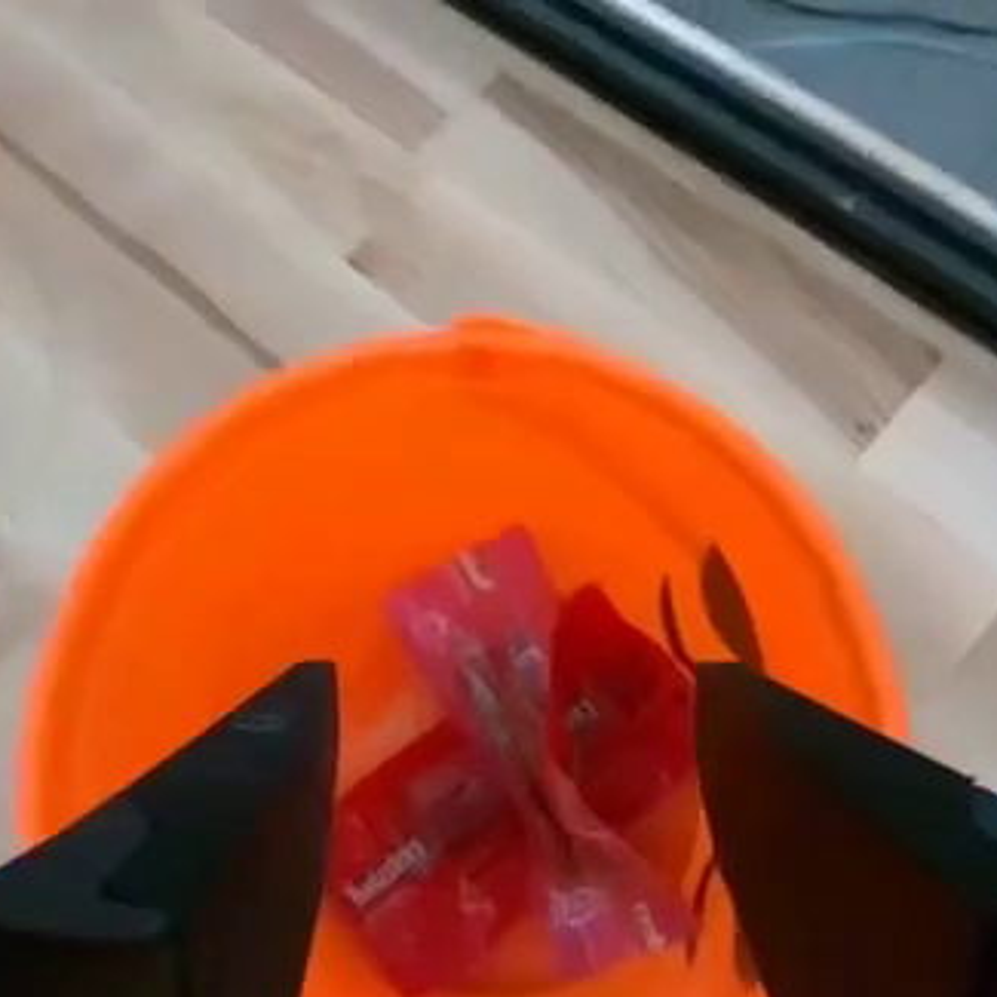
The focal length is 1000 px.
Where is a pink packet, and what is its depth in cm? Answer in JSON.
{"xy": [473, 608], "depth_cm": 25.1}
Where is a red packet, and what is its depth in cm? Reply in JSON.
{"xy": [624, 700], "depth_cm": 25.3}
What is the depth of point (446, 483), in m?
0.217
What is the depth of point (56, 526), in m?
0.309
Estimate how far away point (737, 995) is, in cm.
18.3
